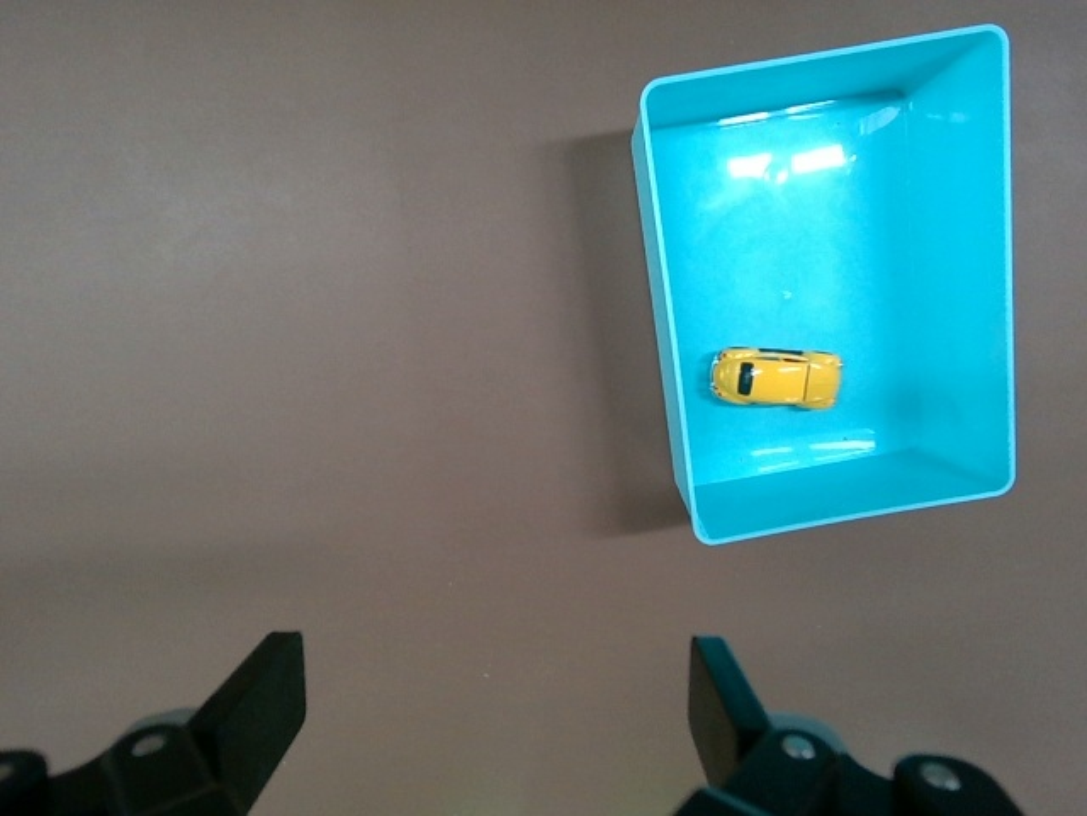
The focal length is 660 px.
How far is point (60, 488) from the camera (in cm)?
55.7
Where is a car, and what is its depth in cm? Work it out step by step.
Pixel: (777, 379)
Edge pixels: (712, 375), (840, 382)
Span in pixels = sqrt((840 - 712)^2 + (382 - 375)^2) = 128 px
Physical span ≈ 10.6 cm
Distance = focal length * physical span / span in pixels = 660 * 10.6 / 128 = 54.7 cm
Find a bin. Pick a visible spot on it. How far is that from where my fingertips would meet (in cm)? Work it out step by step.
Where the fingertips would meet: at (504, 650), depth ≈ 16.4 cm
Bin: at (1002, 255), depth ≈ 45.8 cm
Forward = object depth - fingertip depth = 45.8 - 16.4 = 29.4 cm
Right of the fingertips ≈ 33.1 cm
Down from the fingertips ≈ -16.9 cm
Straight-line distance = sqrt(forward^2 + right^2 + down^2) = sqrt(29.4^2 + 33.1^2 + (-16.9)^2) = 47.4 cm
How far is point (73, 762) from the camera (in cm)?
60.4
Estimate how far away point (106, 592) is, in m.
0.576
